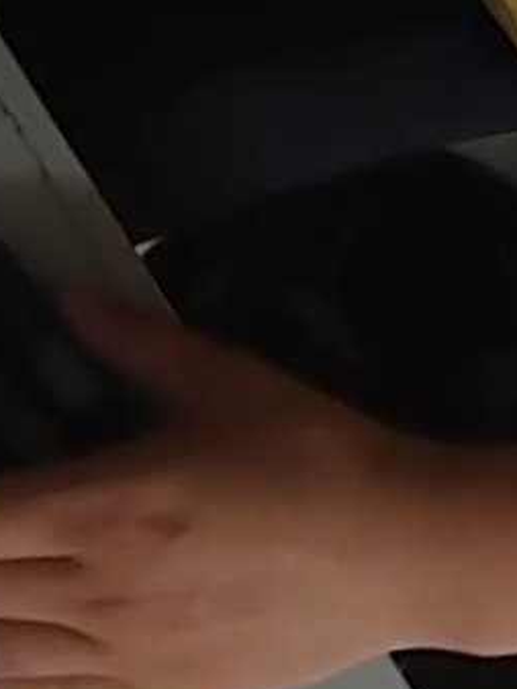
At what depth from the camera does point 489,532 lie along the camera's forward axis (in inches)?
12.48

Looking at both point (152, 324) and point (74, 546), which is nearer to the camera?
point (74, 546)

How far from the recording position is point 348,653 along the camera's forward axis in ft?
1.117

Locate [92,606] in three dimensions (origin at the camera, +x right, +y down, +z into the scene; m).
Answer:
(-0.040, 0.062, 0.320)

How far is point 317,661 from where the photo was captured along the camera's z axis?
339mm

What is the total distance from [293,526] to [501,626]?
0.057 m

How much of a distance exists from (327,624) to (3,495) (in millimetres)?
86

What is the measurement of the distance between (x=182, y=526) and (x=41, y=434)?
6.0 centimetres

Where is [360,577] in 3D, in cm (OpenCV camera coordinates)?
(2.4, 5.5, 32.2)

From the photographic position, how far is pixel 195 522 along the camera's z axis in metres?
0.314

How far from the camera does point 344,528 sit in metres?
0.319

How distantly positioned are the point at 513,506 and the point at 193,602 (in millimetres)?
80

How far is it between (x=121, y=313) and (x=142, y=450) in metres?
0.050

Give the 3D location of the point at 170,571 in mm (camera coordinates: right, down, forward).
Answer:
(-21, 53, 316)

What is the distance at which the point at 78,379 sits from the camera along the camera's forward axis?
35.8 centimetres

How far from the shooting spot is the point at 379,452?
324 millimetres

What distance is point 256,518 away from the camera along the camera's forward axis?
31.7 cm

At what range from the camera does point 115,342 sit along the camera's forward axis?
1.154 feet

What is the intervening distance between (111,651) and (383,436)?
8.4 centimetres

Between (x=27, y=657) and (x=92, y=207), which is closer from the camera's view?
(x=27, y=657)
